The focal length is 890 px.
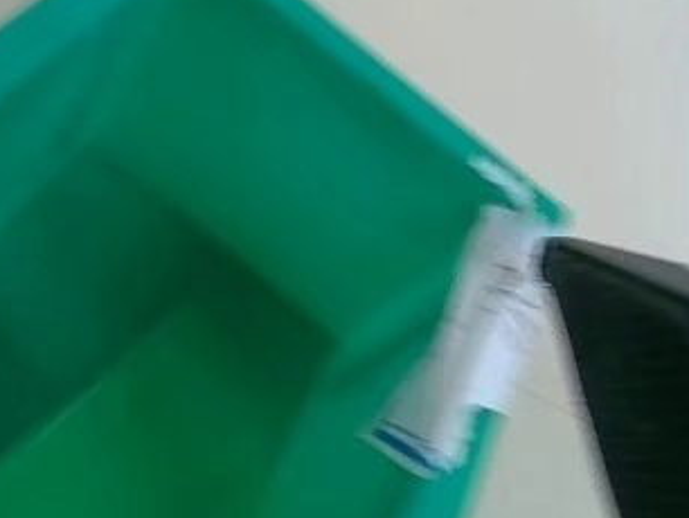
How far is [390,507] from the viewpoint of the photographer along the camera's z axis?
17.0 cm

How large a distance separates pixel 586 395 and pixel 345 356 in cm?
15.7

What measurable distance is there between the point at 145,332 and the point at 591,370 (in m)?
0.156

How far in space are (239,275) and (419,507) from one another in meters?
0.105

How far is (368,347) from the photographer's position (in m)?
0.247

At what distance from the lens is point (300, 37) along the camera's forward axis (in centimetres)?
20.3

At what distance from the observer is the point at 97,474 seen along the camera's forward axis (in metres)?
0.214

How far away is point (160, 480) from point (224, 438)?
0.067ft

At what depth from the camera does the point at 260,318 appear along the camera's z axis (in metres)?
0.251

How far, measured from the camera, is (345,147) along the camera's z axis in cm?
22.0

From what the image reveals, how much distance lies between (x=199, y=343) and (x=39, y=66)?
0.102 metres

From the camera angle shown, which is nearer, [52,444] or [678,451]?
[678,451]

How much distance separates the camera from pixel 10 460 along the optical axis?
8.01 inches

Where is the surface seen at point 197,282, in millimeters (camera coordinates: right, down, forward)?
(-41, 6, 245)

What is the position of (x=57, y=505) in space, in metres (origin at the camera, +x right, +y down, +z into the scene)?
(-0.067, 0.058, 0.206)

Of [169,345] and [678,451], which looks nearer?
[678,451]

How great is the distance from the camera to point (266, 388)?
24.4cm

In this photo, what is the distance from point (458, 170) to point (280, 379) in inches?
3.06

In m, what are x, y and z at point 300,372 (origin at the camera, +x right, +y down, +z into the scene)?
(-0.013, 0.031, 0.250)

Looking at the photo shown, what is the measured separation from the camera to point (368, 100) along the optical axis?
20.9 cm

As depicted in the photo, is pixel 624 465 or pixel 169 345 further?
pixel 169 345
